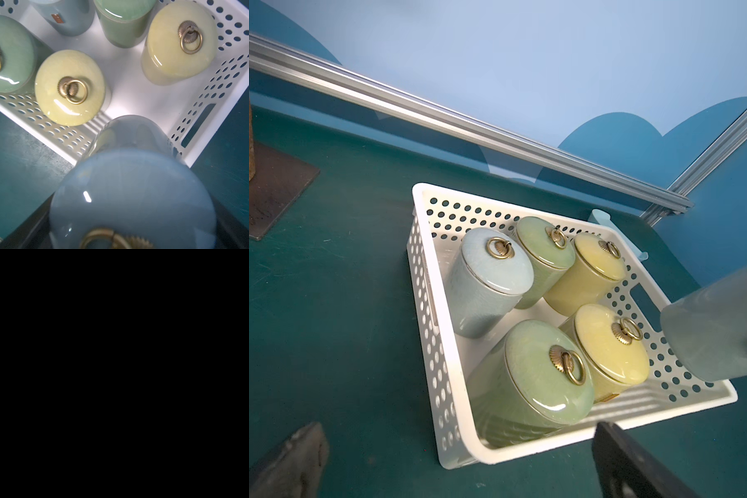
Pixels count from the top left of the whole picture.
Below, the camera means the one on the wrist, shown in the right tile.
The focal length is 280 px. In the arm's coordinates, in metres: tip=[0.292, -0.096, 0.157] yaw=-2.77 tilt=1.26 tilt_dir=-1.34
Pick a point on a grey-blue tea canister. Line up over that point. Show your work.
Grey-blue tea canister: at (715, 331)
Where the gripper would land: (380, 492)
Error right in the image ≈ 0.241 m
Error up in the image ≈ 0.099 m
Image right, in the arm's axes = (cos(yaw), sin(yaw)) = (cos(-2.77), sin(-2.77)) = (-0.932, -0.363)
Image up, in the arm's axes = (-sin(yaw), cos(yaw)) = (0.363, -0.932)
Move = error right × image right + error up × image up = 0.241 × (-0.932, -0.363) + 0.099 × (0.363, -0.932) = (-0.189, -0.180) m
New position = tip + move = (0.292, -0.096) + (-0.189, -0.180) = (0.103, -0.276) m
Length of the move = √((-0.189)² + (-0.180)²) = 0.261 m
Lined up already (within 0.02 m)? 0.261 ≥ 0.02, so no
